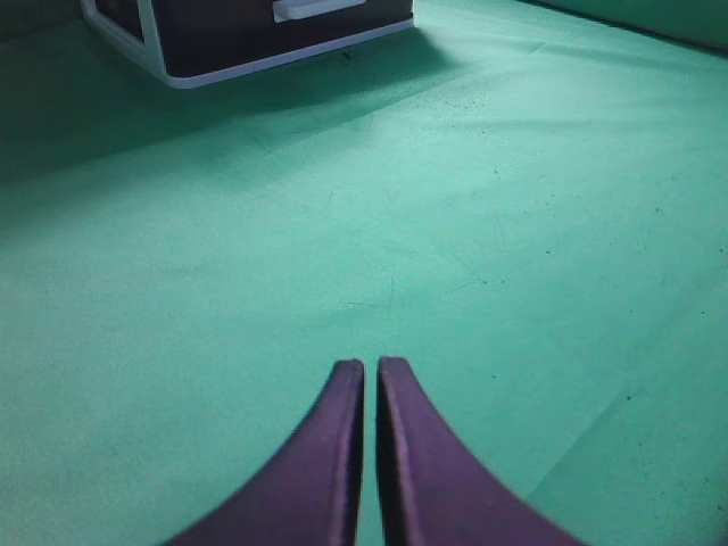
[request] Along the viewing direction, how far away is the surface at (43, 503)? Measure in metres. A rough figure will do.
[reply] 0.25 metres
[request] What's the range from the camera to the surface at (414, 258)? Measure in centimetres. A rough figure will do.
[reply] 38 centimetres
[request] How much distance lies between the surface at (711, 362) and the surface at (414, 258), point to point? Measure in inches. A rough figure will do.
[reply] 7 inches
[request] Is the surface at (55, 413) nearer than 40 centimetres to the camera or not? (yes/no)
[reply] yes
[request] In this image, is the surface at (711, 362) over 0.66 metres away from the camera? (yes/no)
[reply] no
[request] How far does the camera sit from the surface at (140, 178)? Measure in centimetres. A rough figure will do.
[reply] 43 centimetres
